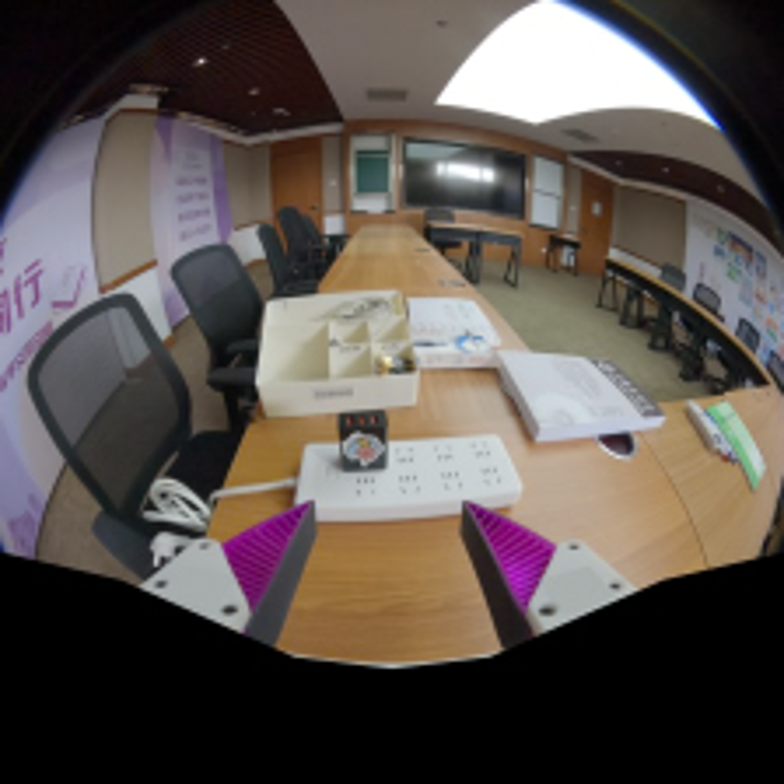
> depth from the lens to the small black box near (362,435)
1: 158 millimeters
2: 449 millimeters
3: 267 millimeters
3: 267 millimeters
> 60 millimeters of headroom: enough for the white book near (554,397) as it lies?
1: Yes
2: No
1: Yes
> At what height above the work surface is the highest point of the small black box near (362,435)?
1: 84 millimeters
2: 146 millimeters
1: 84 millimeters
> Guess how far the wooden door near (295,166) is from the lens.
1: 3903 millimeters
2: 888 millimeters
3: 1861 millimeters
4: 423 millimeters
1: 3903 millimeters
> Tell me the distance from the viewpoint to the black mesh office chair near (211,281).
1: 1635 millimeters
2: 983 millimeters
2: 983 millimeters
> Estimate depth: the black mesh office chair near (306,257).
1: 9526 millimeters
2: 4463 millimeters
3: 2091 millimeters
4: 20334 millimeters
3: 2091 millimeters
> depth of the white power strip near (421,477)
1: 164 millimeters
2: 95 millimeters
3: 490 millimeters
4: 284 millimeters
4: 284 millimeters
